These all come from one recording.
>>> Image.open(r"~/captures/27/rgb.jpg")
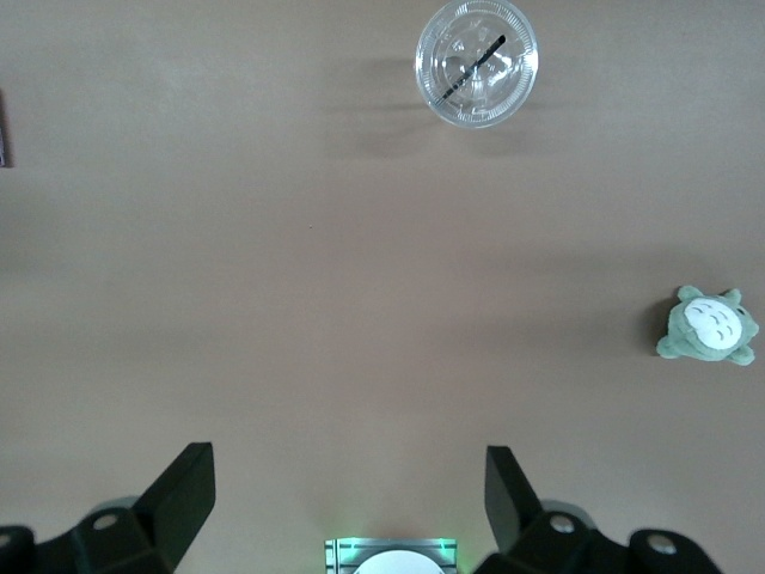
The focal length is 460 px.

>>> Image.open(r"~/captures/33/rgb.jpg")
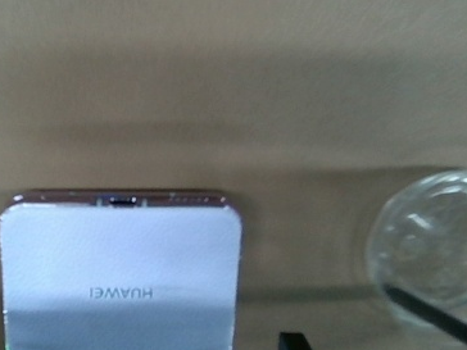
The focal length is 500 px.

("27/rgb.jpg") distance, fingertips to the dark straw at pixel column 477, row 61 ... 14.6 inches
